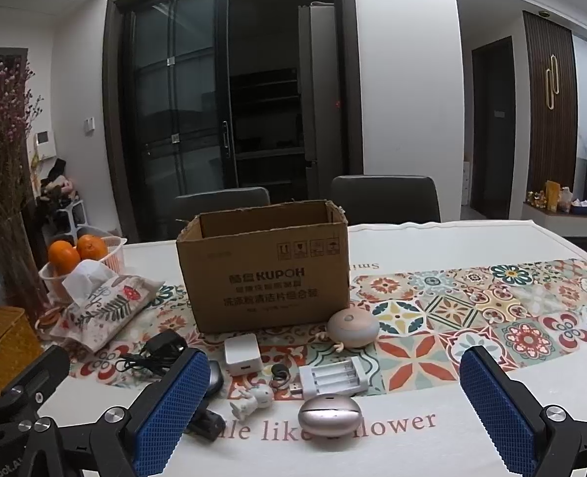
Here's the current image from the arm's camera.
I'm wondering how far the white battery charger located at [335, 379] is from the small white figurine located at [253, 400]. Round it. 10 cm
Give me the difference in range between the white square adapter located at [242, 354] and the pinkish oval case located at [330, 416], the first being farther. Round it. 11 cm
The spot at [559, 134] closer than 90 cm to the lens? No
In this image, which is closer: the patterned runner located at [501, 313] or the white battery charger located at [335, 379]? The white battery charger
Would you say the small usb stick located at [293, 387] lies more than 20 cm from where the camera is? Yes
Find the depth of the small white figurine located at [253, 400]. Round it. 28 cm
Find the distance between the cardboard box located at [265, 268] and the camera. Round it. 39 cm
